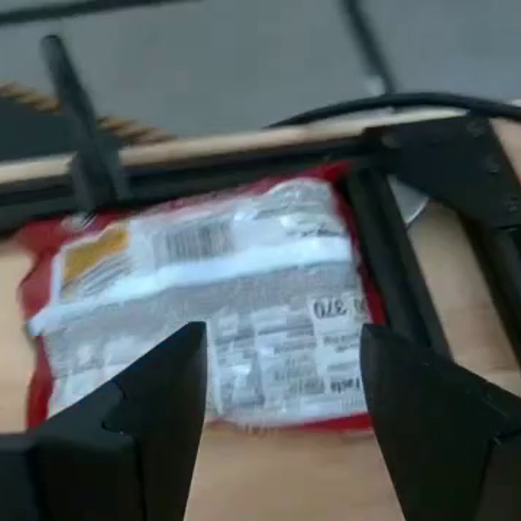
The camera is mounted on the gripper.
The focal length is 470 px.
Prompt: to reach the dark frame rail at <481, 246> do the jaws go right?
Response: yes

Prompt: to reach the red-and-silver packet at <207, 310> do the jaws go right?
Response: no

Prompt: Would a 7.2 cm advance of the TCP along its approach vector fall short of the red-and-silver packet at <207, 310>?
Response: no

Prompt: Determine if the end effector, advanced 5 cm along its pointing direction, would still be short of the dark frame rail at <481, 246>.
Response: yes

